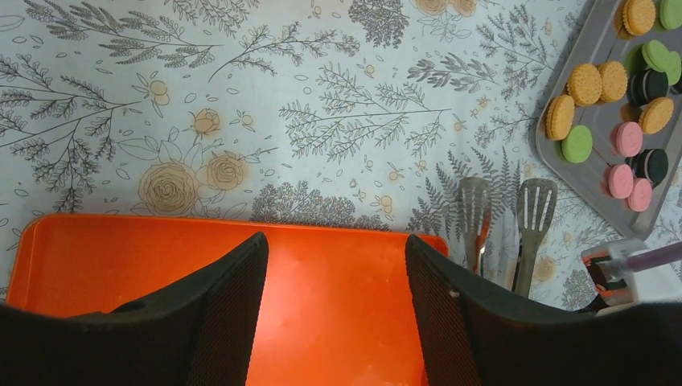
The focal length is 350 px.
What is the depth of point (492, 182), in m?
0.37
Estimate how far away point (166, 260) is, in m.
0.25
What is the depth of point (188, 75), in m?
0.25
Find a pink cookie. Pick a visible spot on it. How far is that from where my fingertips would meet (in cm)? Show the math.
Where the fingertips would meet: at (337, 240), depth ≈ 14.9 cm
Pink cookie: at (621, 178), depth ≈ 43.9 cm
Forward = object depth − fingertip depth = 43.9 − 14.9 = 29.0 cm
Right of the fingertips ≈ 36.0 cm
Down from the fingertips ≈ -4.2 cm
Distance = √(forward² + right² + down²) = √(29.0² + 36.0² + (-4.2)²) = 46.4 cm
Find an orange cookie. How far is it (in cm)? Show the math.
Position in the image: (585, 78)
Edge pixels: (584, 63), (584, 105)
Size in the image = 105 − 63 = 42 px
True size ≈ 4.8 cm
Distance = focal length × true size / size in the image = 350 × 4.8 / 42 = 40.0 cm
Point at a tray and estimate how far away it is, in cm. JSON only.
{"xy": [605, 43], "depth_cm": 42.3}
